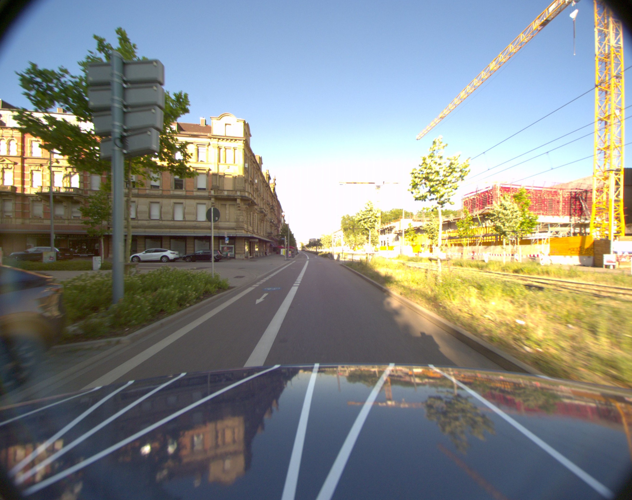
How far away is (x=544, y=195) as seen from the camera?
37.7 metres

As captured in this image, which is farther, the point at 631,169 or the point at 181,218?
the point at 631,169

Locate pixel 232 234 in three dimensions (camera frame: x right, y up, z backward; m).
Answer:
(-11.44, 2.48, -29.90)

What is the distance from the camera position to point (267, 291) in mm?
8896

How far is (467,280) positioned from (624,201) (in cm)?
5784

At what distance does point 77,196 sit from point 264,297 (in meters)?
33.5

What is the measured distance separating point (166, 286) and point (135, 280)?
154cm

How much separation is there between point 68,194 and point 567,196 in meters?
73.9

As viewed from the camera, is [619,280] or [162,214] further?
[162,214]

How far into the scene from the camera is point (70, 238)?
27.2 meters

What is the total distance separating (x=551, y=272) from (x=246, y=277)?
1720cm

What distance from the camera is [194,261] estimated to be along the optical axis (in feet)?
87.5

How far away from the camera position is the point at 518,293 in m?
6.42

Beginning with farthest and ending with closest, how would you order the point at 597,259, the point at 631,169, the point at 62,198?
the point at 631,169 > the point at 62,198 > the point at 597,259

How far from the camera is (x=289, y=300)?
732 centimetres

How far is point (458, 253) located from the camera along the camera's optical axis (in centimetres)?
3644

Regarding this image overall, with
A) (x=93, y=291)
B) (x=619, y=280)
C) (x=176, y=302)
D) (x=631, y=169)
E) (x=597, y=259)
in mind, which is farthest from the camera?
(x=631, y=169)

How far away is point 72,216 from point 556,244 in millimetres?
56961

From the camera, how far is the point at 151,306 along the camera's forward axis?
506 cm

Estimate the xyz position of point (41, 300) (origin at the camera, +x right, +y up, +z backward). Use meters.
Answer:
(-3.59, -0.62, -2.89)

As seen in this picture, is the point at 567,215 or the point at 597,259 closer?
the point at 597,259

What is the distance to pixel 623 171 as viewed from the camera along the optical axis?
126ft

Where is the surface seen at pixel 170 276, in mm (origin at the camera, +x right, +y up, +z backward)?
(-5509, -900, -8315)
